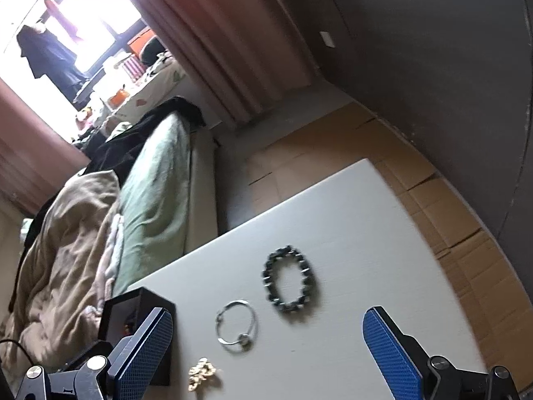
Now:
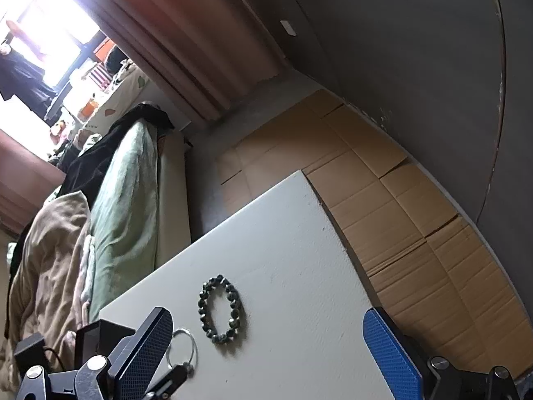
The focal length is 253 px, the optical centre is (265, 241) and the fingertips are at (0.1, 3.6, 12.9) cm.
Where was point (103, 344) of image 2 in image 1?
[141, 312]
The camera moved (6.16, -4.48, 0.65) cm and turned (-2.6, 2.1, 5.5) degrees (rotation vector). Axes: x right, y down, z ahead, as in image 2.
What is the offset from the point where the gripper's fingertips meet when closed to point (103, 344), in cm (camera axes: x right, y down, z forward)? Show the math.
In image 1: (141, 312)
Lens distortion: too large to triangulate
Depth by eye ≈ 25.5 cm
Right of the camera ≈ -20.9 cm
Down from the camera ≈ 13.2 cm
From the fingertips = (right, down, depth) − fingertips = (-20.9, 13.2, 25.5) − (0.1, 3.6, 12.9) = (-21.0, 9.6, 12.6) cm
Between the fingers? no
